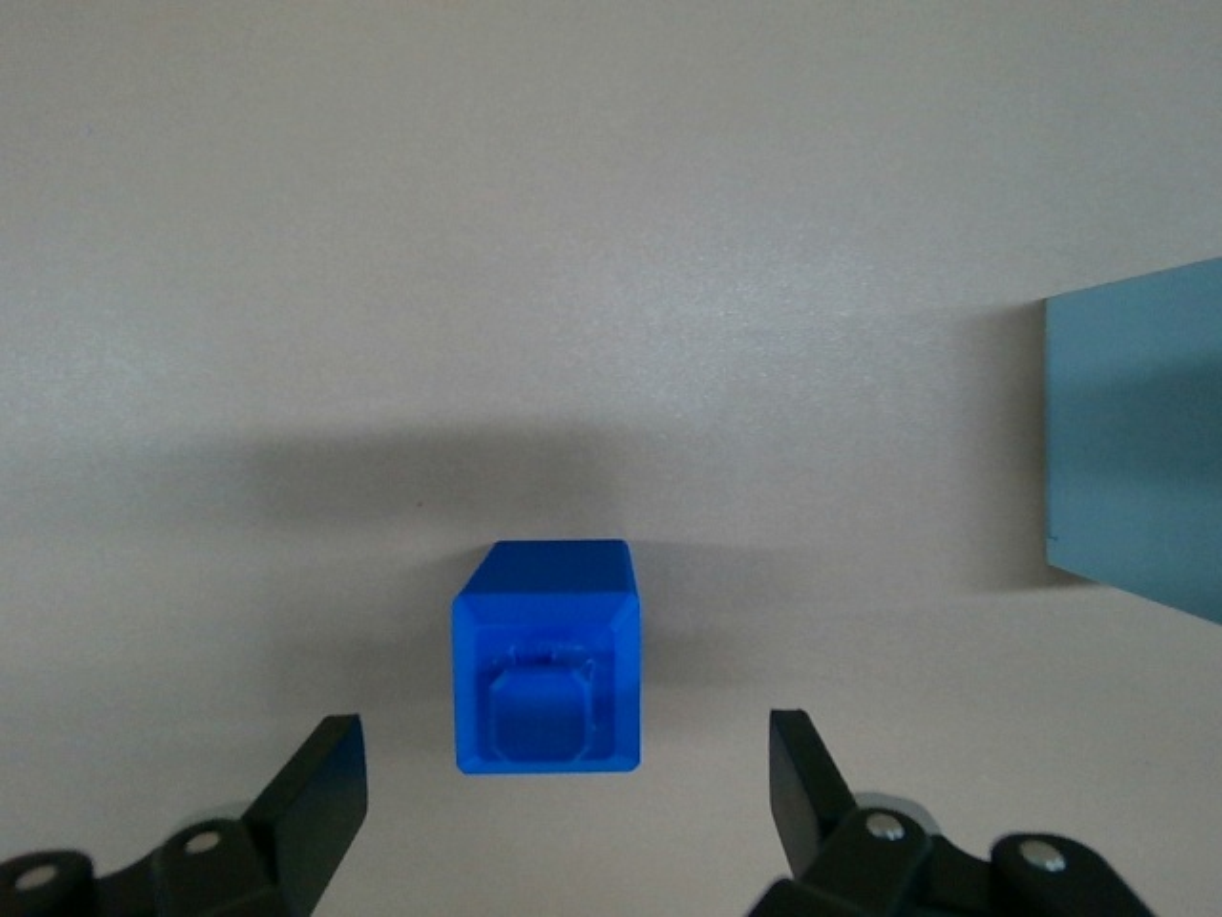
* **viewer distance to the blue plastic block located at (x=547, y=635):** 17.8 centimeters
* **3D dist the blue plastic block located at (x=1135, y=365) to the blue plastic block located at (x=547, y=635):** 17.5 centimeters
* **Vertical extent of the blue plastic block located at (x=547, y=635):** 7.5 centimeters
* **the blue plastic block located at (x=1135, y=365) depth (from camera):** 20.0 centimeters
